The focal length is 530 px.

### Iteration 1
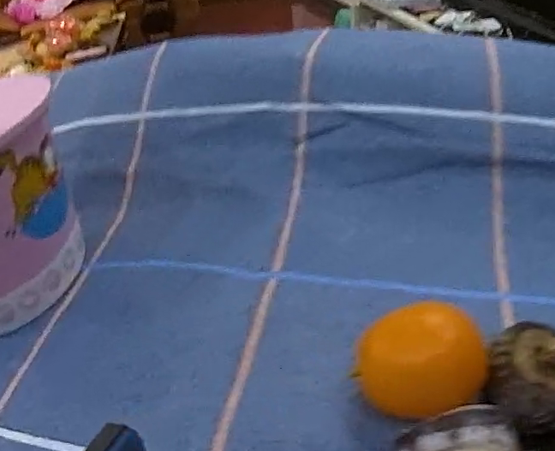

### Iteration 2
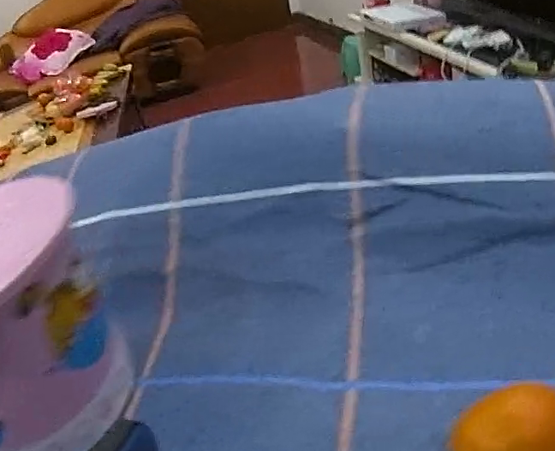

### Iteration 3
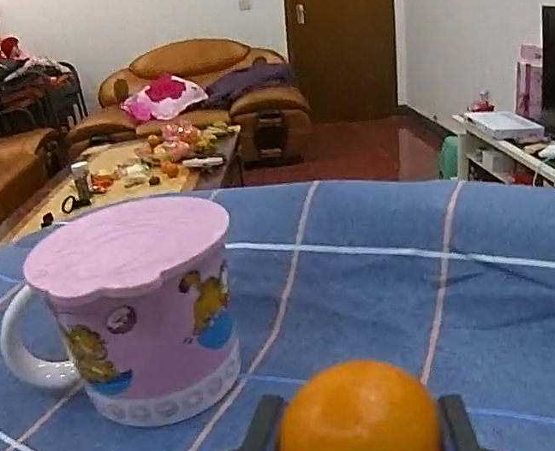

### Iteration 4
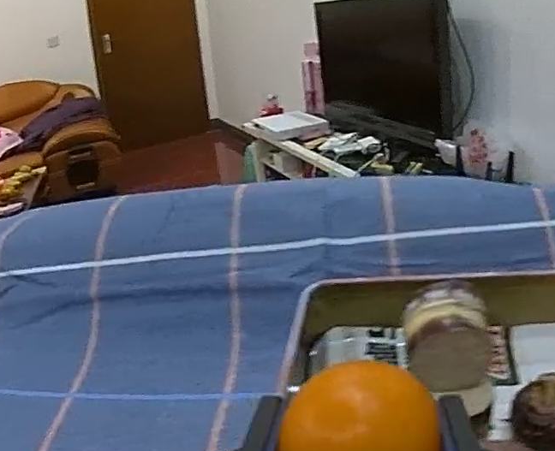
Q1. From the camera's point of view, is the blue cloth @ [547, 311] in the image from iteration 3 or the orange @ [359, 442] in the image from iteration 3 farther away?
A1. the blue cloth

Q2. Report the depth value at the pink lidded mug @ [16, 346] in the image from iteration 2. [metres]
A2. 0.152m

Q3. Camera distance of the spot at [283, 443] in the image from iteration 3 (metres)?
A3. 0.098m

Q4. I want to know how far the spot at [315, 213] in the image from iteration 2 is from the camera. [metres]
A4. 0.229m

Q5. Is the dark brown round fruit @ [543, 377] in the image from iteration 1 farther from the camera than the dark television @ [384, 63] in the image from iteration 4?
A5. no

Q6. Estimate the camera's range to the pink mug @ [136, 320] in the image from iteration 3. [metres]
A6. 0.209m

